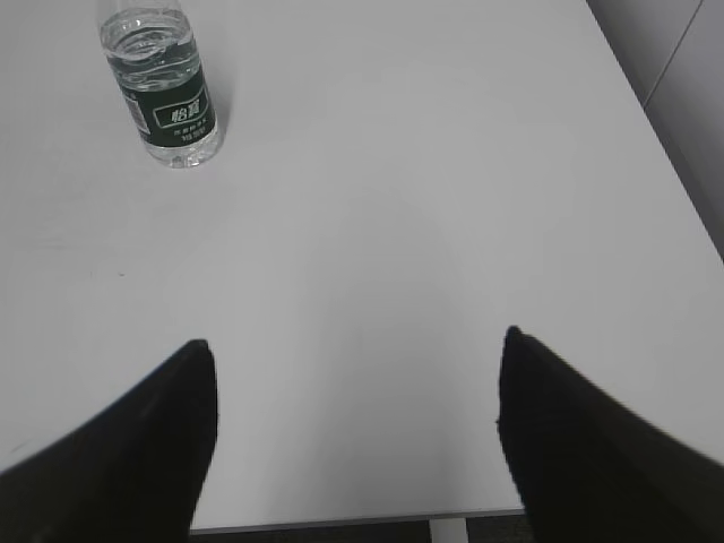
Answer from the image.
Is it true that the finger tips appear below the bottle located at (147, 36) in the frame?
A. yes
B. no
A
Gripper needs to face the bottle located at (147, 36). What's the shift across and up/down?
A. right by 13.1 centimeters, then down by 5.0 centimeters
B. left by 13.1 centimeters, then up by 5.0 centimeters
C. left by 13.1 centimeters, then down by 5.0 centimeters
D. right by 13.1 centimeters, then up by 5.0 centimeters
B
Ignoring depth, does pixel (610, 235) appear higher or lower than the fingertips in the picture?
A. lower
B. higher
B
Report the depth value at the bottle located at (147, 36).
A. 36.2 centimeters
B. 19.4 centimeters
A
